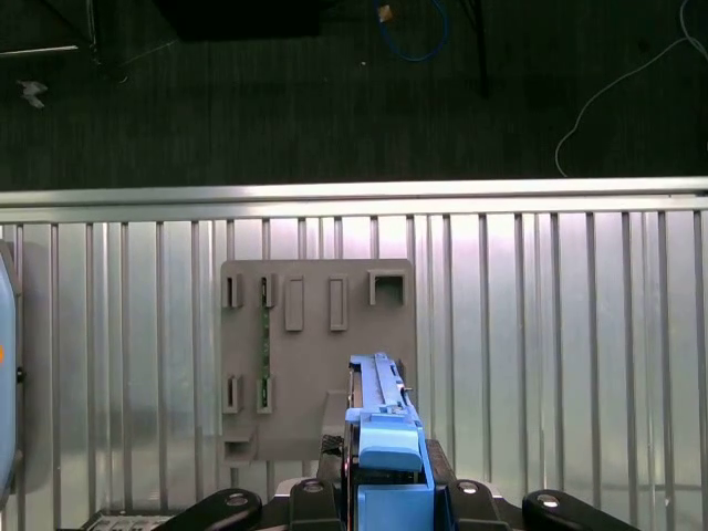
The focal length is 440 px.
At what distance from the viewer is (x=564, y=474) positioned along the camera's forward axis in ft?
1.58

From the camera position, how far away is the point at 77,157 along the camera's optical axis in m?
1.30

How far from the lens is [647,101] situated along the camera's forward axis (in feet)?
4.24

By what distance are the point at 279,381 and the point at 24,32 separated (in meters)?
1.47

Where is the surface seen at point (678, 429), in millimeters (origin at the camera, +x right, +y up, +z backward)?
(360, -176, -480)

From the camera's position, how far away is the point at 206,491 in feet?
1.57

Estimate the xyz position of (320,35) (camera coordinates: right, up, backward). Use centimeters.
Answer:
(-10.2, 70.2, -129.7)

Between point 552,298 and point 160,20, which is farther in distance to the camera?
point 160,20

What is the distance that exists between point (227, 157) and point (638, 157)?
1.22 m

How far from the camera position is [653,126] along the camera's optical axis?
1292 millimetres

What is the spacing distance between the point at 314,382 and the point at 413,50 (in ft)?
3.78

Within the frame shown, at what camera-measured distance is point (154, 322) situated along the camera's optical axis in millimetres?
481

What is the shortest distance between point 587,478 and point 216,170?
1.18 meters

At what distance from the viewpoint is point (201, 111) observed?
4.263 feet

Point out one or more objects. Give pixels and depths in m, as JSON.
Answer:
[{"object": "grey fixture plate", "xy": [315, 353], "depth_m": 0.470}, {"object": "disk", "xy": [382, 422], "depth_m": 0.137}]

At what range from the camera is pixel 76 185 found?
1.30 metres

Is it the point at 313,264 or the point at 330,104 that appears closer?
the point at 313,264
